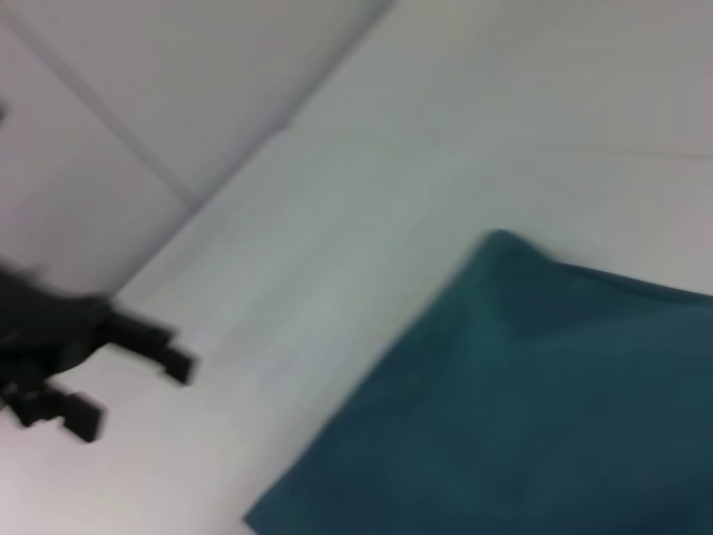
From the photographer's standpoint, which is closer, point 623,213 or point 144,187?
point 623,213

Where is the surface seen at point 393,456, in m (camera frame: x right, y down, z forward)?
(0.018, 0.111, 0.403)

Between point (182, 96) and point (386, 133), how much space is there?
282 millimetres

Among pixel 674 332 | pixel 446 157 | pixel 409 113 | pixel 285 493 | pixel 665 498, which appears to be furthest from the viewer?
pixel 409 113

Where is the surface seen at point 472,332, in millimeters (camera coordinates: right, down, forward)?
(71, 40, 436)

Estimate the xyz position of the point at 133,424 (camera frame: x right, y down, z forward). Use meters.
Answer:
(-0.201, 0.135, 0.595)

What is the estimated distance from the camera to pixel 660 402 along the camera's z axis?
13.15 inches

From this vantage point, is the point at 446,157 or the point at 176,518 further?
the point at 446,157

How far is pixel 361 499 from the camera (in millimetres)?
395

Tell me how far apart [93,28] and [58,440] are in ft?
1.47

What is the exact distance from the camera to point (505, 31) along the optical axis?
0.71 metres

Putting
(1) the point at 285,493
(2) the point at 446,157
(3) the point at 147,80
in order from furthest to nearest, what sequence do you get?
(3) the point at 147,80
(2) the point at 446,157
(1) the point at 285,493

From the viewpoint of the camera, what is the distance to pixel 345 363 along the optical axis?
0.48 metres

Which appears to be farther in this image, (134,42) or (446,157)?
(134,42)

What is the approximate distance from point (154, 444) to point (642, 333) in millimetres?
386

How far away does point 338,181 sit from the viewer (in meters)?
0.69

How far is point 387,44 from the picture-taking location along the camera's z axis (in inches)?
34.32

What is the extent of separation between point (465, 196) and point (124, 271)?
19.06 inches

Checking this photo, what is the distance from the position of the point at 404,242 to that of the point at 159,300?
324mm

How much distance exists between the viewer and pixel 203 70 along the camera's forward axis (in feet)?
2.73

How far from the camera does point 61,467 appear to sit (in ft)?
2.01

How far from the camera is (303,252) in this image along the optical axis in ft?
2.07

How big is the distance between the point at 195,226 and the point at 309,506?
1.596ft
